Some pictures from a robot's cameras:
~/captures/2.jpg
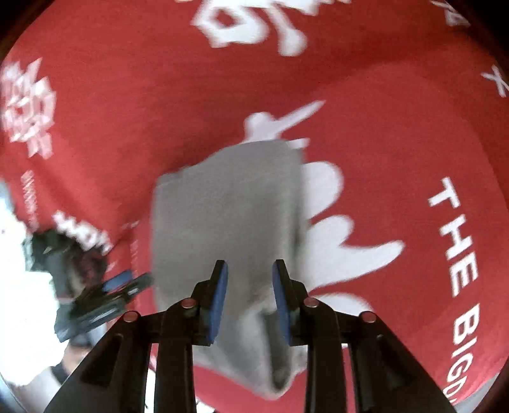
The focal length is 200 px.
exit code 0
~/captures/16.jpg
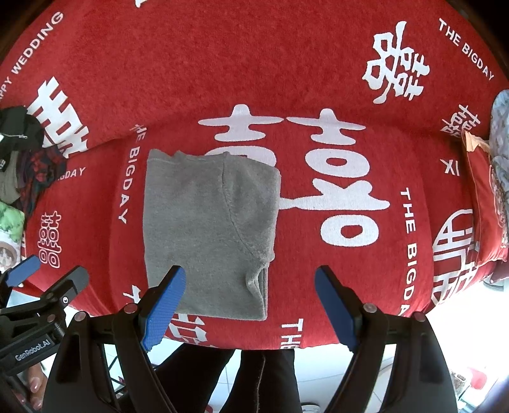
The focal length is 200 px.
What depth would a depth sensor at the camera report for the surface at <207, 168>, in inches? 13.1 inches
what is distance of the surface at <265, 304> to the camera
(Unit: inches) 11.6 inches
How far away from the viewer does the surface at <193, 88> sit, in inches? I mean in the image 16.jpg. 12.5 inches
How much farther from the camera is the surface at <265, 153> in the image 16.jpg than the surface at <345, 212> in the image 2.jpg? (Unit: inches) 7.9 inches
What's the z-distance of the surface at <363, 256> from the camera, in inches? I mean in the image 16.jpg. 12.7 inches
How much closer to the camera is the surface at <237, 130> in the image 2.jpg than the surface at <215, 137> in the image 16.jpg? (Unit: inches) 4.2 inches
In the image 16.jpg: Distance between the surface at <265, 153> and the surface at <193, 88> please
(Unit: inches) 7.9 inches
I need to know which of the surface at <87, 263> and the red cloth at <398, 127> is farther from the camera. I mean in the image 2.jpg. the surface at <87, 263>
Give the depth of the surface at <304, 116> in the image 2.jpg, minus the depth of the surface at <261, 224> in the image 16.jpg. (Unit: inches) -2.7 inches
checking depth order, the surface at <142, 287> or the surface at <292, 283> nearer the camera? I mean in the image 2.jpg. the surface at <292, 283>
